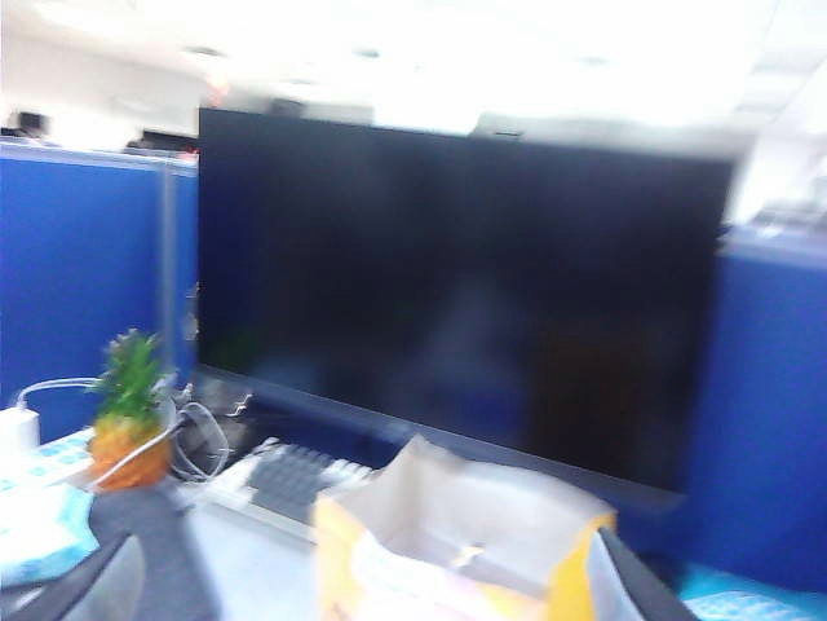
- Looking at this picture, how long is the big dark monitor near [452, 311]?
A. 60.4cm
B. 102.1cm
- A. 60.4cm
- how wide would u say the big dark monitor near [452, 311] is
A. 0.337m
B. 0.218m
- A. 0.337m
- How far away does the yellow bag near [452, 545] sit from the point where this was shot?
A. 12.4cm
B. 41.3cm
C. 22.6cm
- B. 41.3cm
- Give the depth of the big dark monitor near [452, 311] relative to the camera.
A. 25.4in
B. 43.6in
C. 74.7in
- A. 25.4in
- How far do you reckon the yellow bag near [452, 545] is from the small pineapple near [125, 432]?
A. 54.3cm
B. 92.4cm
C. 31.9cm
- A. 54.3cm
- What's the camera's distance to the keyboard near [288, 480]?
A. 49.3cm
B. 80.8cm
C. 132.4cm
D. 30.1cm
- B. 80.8cm
